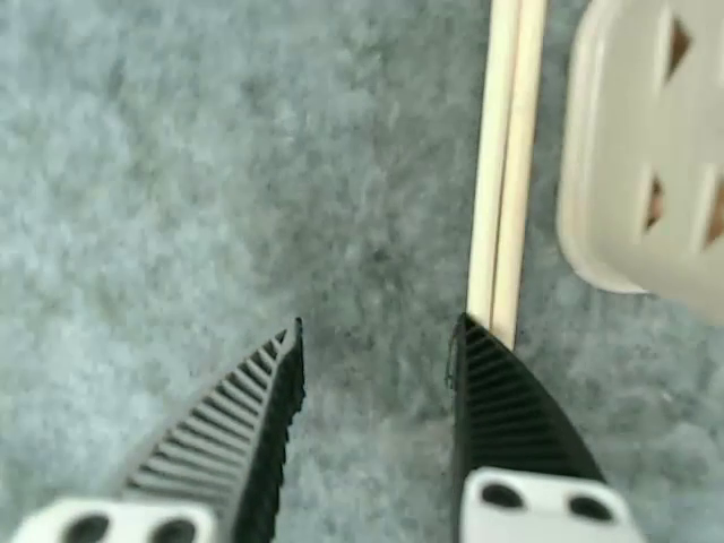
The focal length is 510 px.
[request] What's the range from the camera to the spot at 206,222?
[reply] 13.7 centimeters
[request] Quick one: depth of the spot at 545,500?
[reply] 7.3 centimeters
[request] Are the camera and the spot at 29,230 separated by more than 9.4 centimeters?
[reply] yes
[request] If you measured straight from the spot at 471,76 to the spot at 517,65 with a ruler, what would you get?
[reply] 1.1 centimeters
